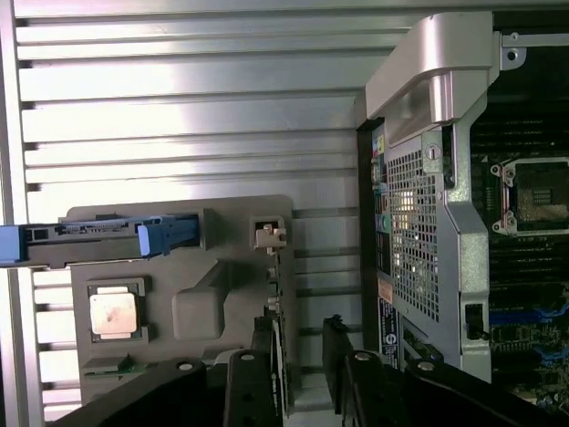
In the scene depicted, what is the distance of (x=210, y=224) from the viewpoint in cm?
33.3

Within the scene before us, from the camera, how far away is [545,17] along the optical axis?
19.3 centimetres

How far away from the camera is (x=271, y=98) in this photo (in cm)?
35.6

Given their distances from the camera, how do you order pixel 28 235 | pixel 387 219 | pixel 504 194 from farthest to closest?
pixel 504 194
pixel 387 219
pixel 28 235

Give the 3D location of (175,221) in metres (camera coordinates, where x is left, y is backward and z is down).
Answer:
(0.076, -0.248, 0.005)

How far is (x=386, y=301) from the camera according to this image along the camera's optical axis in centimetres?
32.3

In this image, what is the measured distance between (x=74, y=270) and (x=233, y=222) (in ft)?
0.529

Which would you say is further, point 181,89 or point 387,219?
point 181,89

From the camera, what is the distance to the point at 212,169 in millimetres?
357

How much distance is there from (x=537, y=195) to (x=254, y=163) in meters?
0.277

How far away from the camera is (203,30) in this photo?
1.157 feet

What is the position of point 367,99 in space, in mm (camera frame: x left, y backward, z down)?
(-70, -307, -97)

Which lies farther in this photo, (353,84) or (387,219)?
(353,84)

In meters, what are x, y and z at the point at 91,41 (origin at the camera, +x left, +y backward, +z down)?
(0.191, -0.353, -0.170)

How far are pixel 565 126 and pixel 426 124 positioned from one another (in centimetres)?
22.7

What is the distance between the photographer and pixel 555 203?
34.7 cm

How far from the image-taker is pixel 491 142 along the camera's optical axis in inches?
13.53

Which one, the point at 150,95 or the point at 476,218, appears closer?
the point at 476,218

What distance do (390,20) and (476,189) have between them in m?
0.186

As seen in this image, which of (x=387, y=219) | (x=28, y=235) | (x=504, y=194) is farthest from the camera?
(x=504, y=194)

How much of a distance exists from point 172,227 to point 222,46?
0.210m

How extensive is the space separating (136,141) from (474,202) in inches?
13.24

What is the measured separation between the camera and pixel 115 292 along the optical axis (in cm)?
33.2
